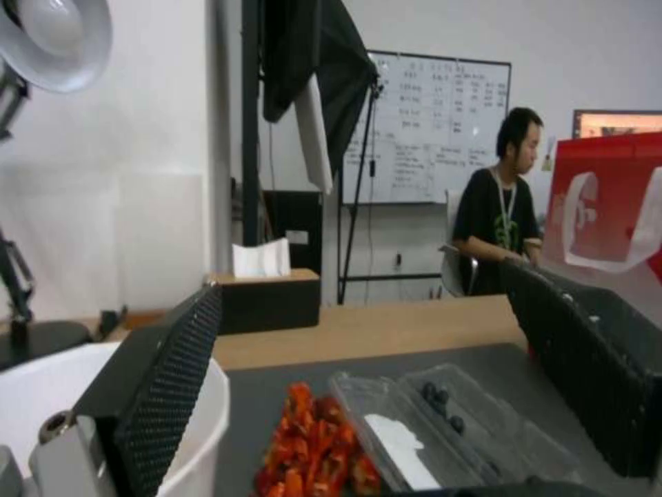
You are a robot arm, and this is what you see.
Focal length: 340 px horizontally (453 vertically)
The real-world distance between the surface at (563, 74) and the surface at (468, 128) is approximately 0.96 meters.
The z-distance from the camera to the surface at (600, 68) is 2.87 meters.
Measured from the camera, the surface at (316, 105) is 1.21 meters away.
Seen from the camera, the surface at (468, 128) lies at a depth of 2.69 meters.
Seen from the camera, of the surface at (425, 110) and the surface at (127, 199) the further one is the surface at (425, 110).
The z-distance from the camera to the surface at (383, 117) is 2.56 meters.
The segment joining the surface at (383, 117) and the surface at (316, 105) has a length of 1.48 meters.
